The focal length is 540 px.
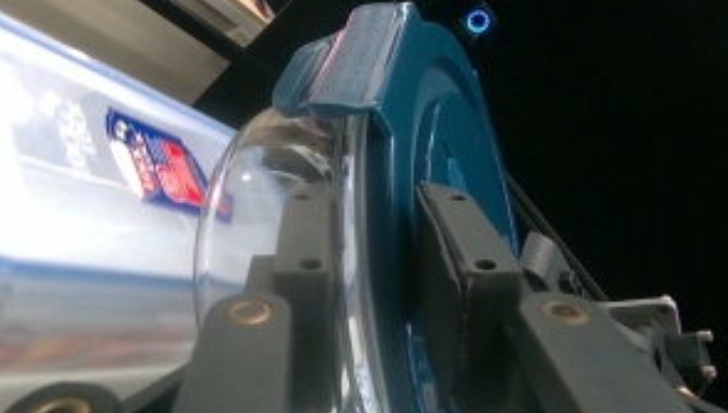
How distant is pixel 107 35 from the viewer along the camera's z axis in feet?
4.649

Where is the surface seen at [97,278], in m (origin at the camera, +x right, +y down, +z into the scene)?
(-0.080, 0.021, 0.155)

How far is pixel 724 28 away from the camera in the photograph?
1.115 m

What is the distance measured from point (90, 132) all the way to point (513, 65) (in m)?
1.239

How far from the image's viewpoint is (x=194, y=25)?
43.12 inches

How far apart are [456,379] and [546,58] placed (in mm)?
1312

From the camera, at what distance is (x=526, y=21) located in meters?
1.298

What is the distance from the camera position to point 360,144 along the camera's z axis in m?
0.097

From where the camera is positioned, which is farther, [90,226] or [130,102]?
[130,102]

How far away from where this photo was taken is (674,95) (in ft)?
3.775

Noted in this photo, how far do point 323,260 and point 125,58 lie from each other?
1.635 meters

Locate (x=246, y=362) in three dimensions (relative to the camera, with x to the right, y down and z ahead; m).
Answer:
(-0.013, 0.018, 0.060)

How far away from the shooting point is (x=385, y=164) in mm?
100

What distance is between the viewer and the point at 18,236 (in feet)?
0.454

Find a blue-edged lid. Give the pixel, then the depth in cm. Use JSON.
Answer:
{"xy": [21, 184], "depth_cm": 15.0}

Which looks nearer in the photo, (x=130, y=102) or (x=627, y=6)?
(x=130, y=102)

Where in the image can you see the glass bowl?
(258, 184)

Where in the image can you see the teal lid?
(444, 147)

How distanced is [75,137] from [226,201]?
0.226ft

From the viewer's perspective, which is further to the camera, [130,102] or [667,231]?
[667,231]
